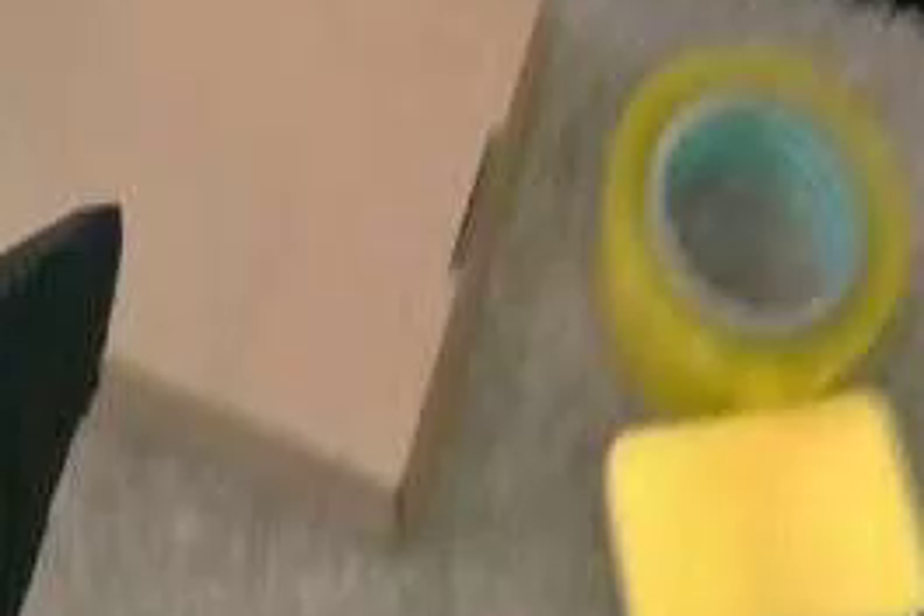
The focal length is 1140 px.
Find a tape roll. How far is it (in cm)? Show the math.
Position in the image: (750, 197)
Edge pixels: (603, 232), (908, 232)
Size in the image = 908 - 603 = 305 px
True size: about 12.1 cm
Depth = focal length * true size / size in the image = 1140 * 12.1 / 305 = 45.2 cm
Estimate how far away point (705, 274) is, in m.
0.472
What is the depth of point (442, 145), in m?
0.434
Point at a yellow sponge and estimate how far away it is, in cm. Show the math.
Position in the image: (768, 537)
Edge pixels: (618, 561), (918, 511)
Size in the image = sqrt((918 - 618)^2 + (561 - 511)^2) = 304 px
True size: about 11.5 cm
Depth = focal length * true size / size in the image = 1140 * 11.5 / 304 = 43.1 cm
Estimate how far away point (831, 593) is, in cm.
41.4
